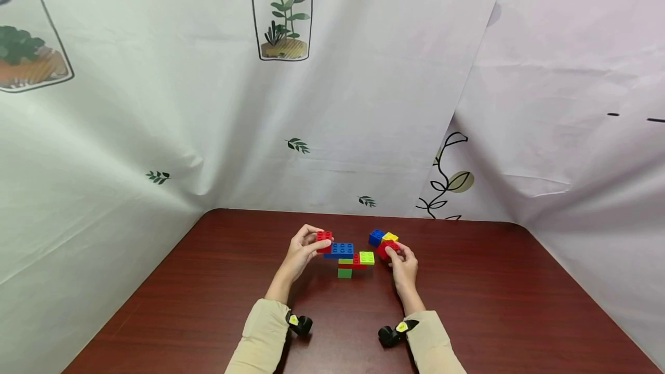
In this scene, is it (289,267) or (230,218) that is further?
(230,218)

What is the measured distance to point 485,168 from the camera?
2.024ft

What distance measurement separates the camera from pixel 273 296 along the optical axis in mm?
424

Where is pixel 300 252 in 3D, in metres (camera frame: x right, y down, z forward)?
(-0.071, 0.139, 0.459)

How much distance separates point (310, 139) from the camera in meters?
0.603

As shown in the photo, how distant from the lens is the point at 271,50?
1.549 feet

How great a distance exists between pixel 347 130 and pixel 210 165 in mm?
384

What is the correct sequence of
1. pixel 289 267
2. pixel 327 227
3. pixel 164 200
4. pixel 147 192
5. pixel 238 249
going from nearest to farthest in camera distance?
pixel 289 267
pixel 147 192
pixel 164 200
pixel 238 249
pixel 327 227

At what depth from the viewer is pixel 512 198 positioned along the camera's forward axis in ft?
2.085

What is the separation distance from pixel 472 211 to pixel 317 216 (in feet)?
1.542

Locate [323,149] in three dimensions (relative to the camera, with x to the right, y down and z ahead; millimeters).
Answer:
(-37, -109, 619)

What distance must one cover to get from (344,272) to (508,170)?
479mm

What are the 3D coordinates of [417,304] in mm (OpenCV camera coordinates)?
(151, 246, 452)

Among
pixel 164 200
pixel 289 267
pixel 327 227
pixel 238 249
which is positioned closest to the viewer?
pixel 289 267

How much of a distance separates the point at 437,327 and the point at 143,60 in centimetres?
75.0

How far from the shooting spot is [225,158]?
646 mm

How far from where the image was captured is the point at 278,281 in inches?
17.22

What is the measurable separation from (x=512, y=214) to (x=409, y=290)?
446mm

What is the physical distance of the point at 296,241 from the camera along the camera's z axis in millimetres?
491

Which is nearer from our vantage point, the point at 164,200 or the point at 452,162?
the point at 164,200

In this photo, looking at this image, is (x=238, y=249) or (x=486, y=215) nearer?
(x=238, y=249)

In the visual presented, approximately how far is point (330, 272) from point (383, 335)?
185 mm

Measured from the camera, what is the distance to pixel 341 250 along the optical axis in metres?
0.514
